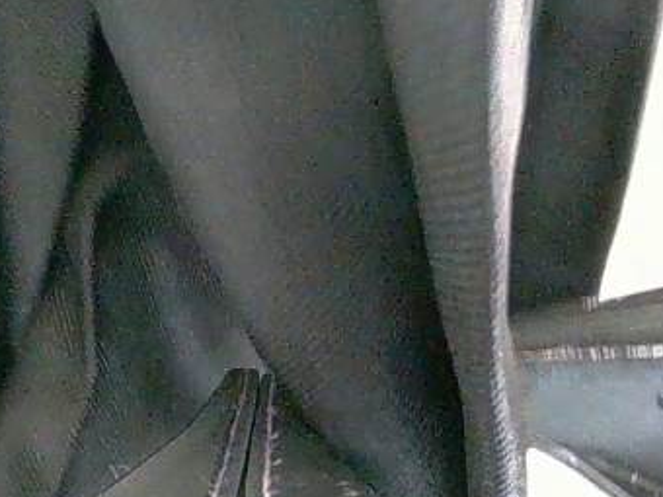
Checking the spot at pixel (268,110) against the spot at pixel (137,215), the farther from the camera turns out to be the spot at pixel (137,215).
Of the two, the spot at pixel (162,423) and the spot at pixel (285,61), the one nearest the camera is the spot at pixel (285,61).
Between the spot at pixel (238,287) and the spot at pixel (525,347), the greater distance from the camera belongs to the spot at pixel (525,347).
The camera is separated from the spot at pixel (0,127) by 13 cm.
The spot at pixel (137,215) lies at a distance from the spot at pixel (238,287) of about 4 cm.
